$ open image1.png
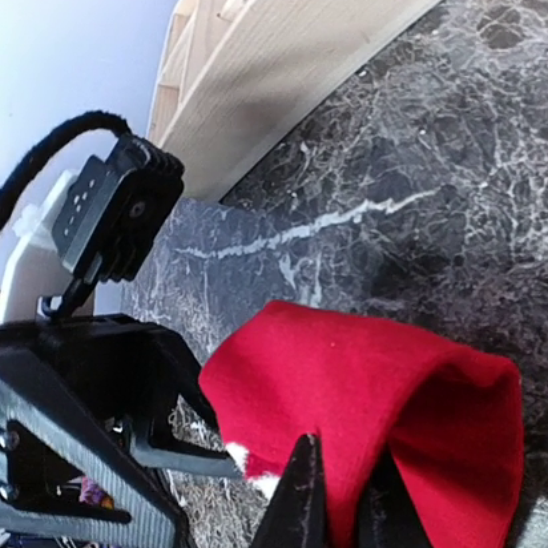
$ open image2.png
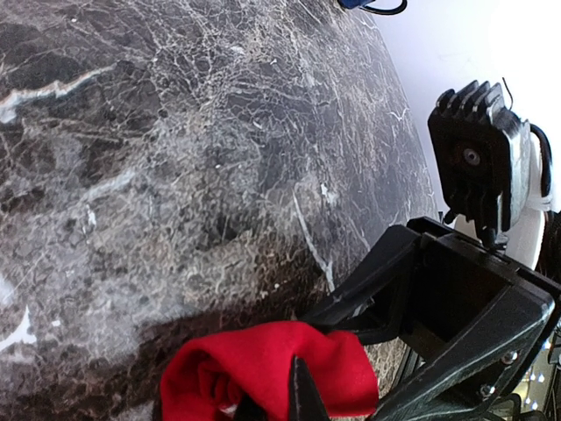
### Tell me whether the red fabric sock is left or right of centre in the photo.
Left

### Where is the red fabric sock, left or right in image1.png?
Right

